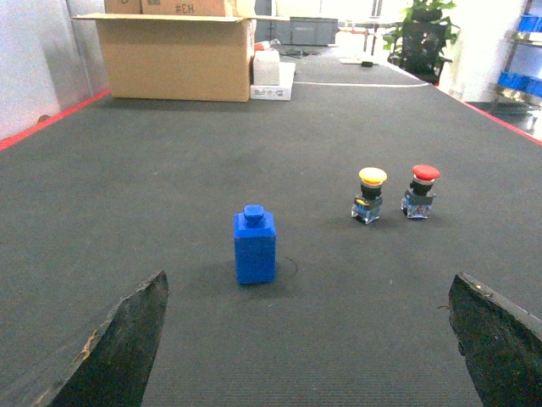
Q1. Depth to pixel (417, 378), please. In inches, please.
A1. It's roughly 12.2in from the lens.

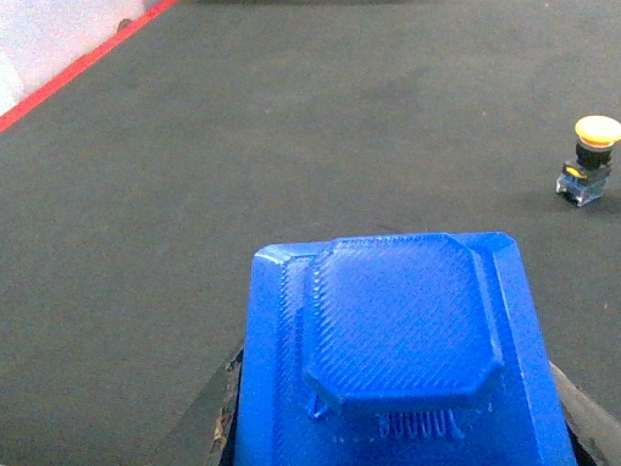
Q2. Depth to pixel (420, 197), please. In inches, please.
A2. It's roughly 19.7in from the lens.

